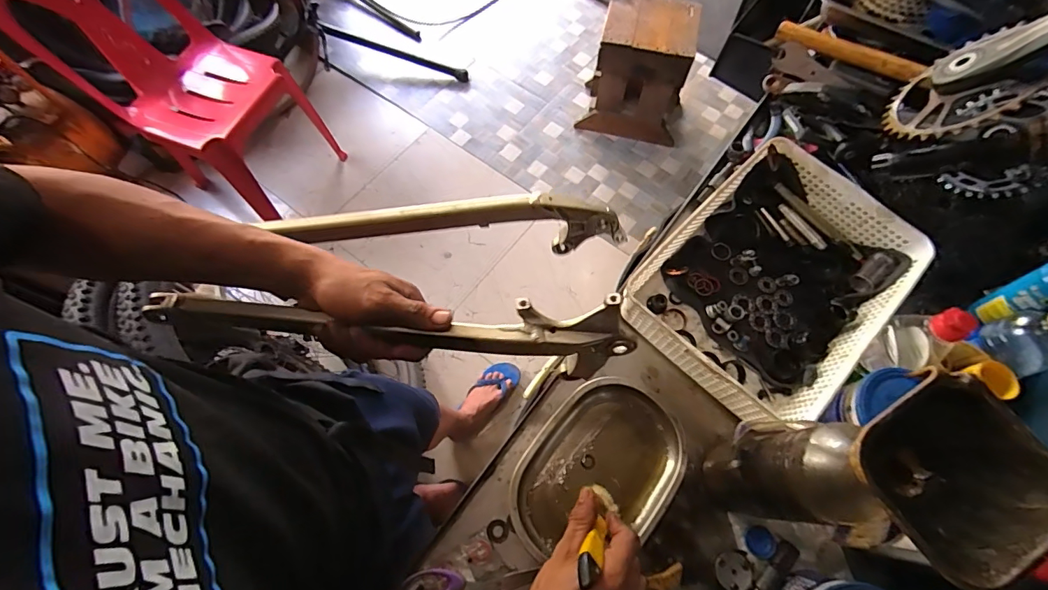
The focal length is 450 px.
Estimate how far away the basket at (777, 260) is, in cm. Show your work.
Edges: (850, 181), (695, 382)
Physical span ≈ 32.9 cm
Span in the image = √((850 − 695)² + (382 − 181)²) = 254 px
Distance = focal length × physical span / span in the image = 450 × 32.9 / 254 = 58.3 cm
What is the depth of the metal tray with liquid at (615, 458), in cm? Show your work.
Edges: (620, 379), (541, 561)
Physical span ≈ 23.4 cm
Span in the image = √((620 − 541)² + (561 − 379)²) = 198 px
Distance = focal length × physical span / span in the image = 450 × 23.4 / 198 = 53.2 cm
